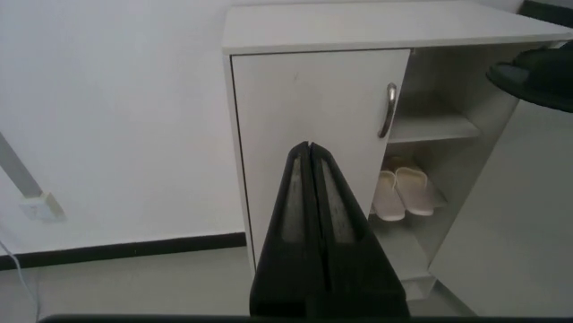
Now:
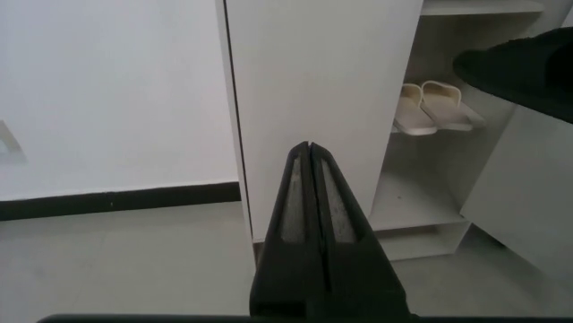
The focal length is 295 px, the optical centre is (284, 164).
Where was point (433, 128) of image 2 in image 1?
[402, 215]
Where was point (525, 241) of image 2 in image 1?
[473, 299]
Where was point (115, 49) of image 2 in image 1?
[146, 141]
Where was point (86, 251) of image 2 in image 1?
[117, 295]
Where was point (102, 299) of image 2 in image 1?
out of view
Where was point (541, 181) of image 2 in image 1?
[482, 259]
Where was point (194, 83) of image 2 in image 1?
[210, 162]
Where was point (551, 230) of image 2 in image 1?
[490, 294]
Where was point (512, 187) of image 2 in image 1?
[463, 258]
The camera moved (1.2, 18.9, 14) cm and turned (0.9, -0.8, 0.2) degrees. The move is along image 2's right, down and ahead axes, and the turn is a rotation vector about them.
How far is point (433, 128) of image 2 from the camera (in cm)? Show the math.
Match in image 1: (402, 215)
Lens distortion: small
With the camera's turn undone = (402, 215) rotated by (-0.9, 0.8, -0.2) degrees = (407, 220)
Parallax in y = 220 − 128 = 92 px
Pixels from centre = 220 − 164 = 56 px
Depth = (focal length × move down − pixels from centre × move ahead) / parallax = (295 × 18.9 − 56 × 14) / 92 = (5575.5 − 784) / 92 = 4791.5 / 92 = 52.1 cm
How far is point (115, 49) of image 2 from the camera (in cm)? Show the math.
Match in image 1: (146, 141)
Lens distortion: small
With the camera's turn undone = (146, 141) rotated by (-0.9, 0.8, -0.2) degrees = (151, 146)
Parallax in y = 146 − 49 = 97 px
Pixels from centre = 146 − 164 = -18 px
Depth = (focal length × move down − pixels from centre × move ahead) / parallax = (295 × 18.9 − (-18) × 14) / 97 = (5575.5 − (-252)) / 97 = 5827.5 / 97 = 60.1 cm
